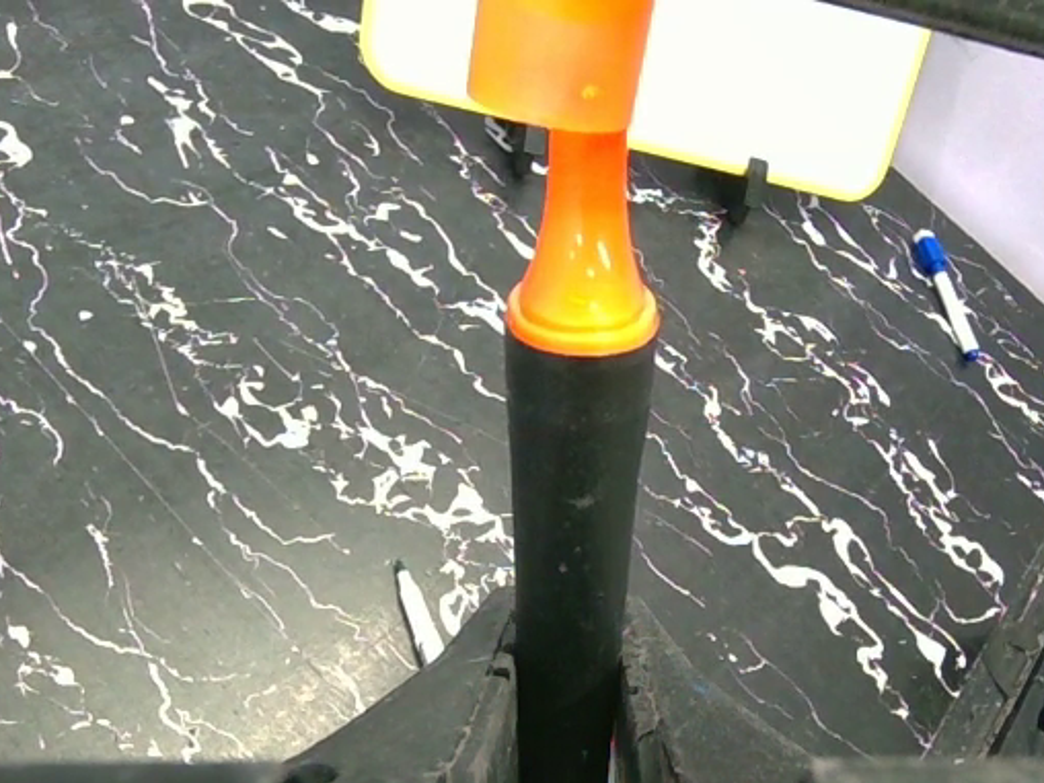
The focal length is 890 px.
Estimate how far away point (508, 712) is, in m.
0.10
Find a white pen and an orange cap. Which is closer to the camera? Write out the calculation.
White pen: at (927, 251), depth ≈ 63.5 cm
Orange cap: at (557, 50), depth ≈ 7.3 cm
Compare the depths: 7.3 < 63.5
Closer: orange cap
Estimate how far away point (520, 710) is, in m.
0.12
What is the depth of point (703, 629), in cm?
42.5
